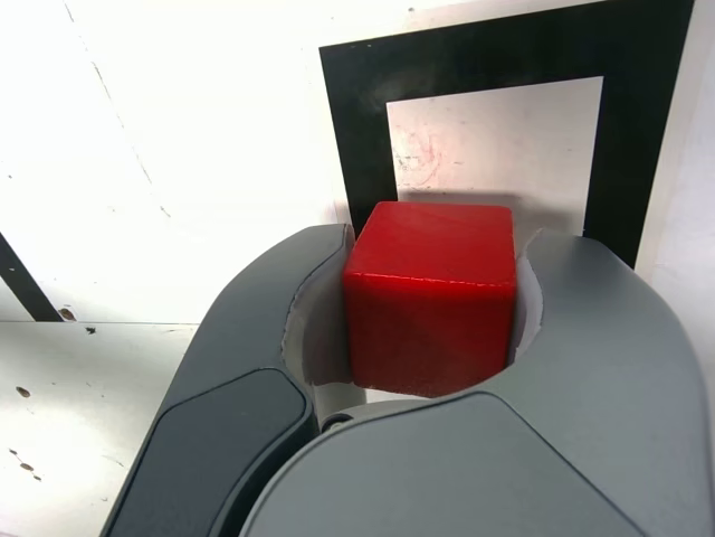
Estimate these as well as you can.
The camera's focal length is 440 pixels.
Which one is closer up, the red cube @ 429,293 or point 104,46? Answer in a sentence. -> Between point 104,46 and the red cube @ 429,293, the nearer to the camera turns out to be the red cube @ 429,293.
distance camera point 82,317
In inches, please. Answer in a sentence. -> Relative to the camera, point 82,317 sits at a depth of 8.9 inches.
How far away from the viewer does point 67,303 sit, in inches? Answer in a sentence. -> From where the picture was taken, point 67,303 is about 8.8 inches away.
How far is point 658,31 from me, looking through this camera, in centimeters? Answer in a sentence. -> The camera sees point 658,31 at a depth of 11.2 centimeters.
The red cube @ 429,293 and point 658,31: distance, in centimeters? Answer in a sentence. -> From the red cube @ 429,293 to point 658,31 it is 9.1 centimeters.
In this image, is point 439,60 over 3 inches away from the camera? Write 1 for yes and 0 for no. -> 1
